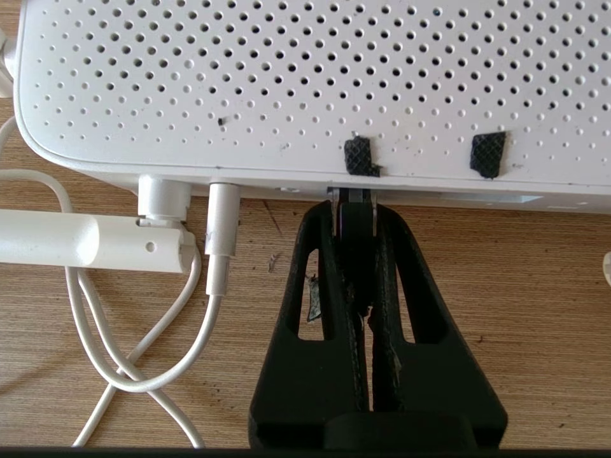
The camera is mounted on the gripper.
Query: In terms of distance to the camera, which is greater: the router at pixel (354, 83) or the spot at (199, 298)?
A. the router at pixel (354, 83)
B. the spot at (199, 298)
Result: B. the spot at (199, 298)
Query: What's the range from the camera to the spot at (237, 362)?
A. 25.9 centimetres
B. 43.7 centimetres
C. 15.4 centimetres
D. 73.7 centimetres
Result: C. 15.4 centimetres
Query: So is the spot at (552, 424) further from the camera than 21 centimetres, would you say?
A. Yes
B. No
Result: B. No
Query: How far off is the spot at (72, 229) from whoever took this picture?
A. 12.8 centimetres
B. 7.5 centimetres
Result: A. 12.8 centimetres
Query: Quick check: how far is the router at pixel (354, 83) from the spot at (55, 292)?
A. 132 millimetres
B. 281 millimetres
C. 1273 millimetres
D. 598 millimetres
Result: A. 132 millimetres
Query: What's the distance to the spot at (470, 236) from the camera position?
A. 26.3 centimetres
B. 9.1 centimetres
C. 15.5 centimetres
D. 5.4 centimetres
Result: C. 15.5 centimetres
